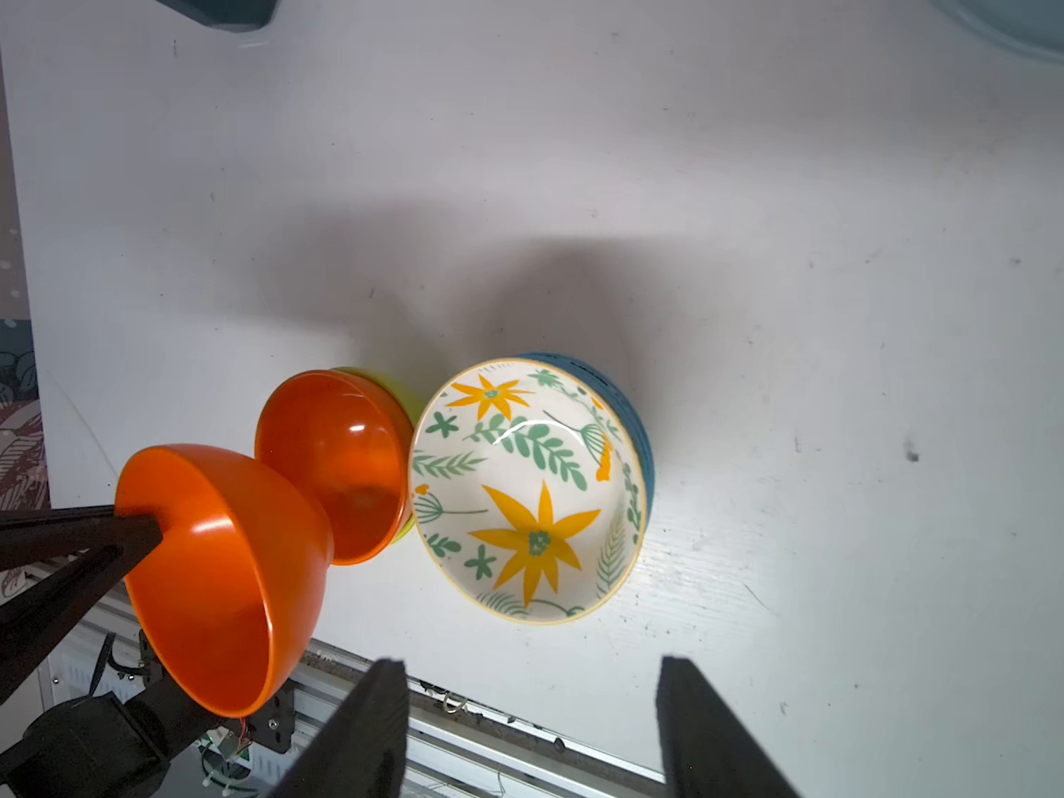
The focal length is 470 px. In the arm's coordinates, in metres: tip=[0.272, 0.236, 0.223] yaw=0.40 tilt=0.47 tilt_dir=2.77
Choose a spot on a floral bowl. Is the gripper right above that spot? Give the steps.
Floral bowl: pixel (531, 468)
Going straight down, the gripper lands at: (627, 499)
Offset right in the image ≈ -0.062 m
Offset up in the image ≈ -0.002 m
Image right, in the arm's axes = (cos(yaw), sin(yaw)) = (cos(0.40), sin(0.40)) = (0.921, 0.389)
Image up, in the arm's axes = (-sin(yaw), cos(yaw)) = (-0.389, 0.921)
Move = offset right · image right + offset up · image up = -0.062 · (0.921, 0.389) + (-0.002) · (-0.389, 0.921) = (-0.056, -0.026) m
New position = tip + move = (0.272, 0.236) + (-0.056, -0.026) = (0.216, 0.210) m
Distance to move = √((-0.056)² + (-0.026)²) = 0.062 m
Lined up (within 0.02 m)? 0.062 ≥ 0.02, so no
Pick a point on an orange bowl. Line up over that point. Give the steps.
Orange bowl: pixel (228, 585)
Going straight down, the gripper lands at: (627, 499)
Offset right in the image ≈ -0.192 m
Offset up in the image ≈ -0.050 m
Image right, in the arm's axes = (cos(yaw), sin(yaw)) = (cos(0.40), sin(0.40)) = (0.921, 0.389)
Image up, in the arm's axes = (-sin(yaw), cos(yaw)) = (-0.389, 0.921)
Move = offset right · image right + offset up · image up = -0.192 · (0.921, 0.389) + (-0.050) · (-0.389, 0.921) = (-0.157, -0.121) m
New position = tip + move = (0.272, 0.236) + (-0.157, -0.121) = (0.115, 0.115) m
Distance to move = √((-0.157)² + (-0.121)²) = 0.198 m
Lined up to begin with (within 0.02 m)? 0.198 ≥ 0.02, so no
